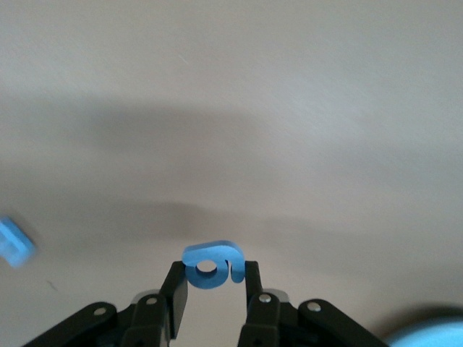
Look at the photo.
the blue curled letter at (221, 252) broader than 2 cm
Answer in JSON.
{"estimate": true}
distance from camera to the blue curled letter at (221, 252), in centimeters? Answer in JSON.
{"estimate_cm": 14.6}
